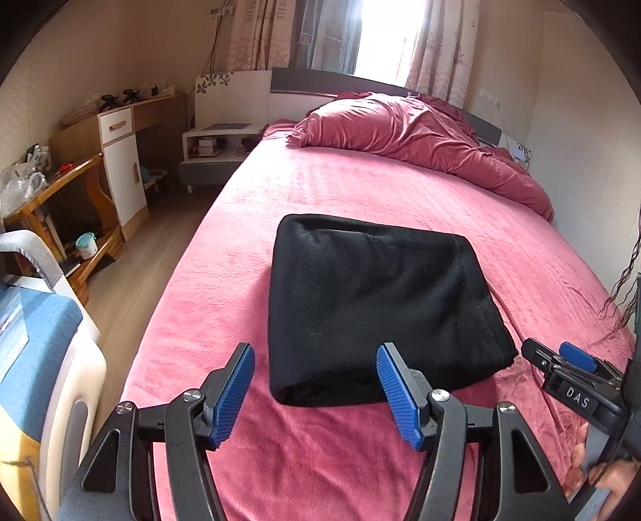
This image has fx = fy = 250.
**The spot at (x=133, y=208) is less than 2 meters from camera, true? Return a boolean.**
True

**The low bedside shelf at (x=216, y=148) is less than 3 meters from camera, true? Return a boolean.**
True

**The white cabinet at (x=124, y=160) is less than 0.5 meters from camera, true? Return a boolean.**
False

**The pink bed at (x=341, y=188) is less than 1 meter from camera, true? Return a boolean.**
True

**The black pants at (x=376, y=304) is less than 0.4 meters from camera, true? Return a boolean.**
True

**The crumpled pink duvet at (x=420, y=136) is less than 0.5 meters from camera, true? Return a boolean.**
False

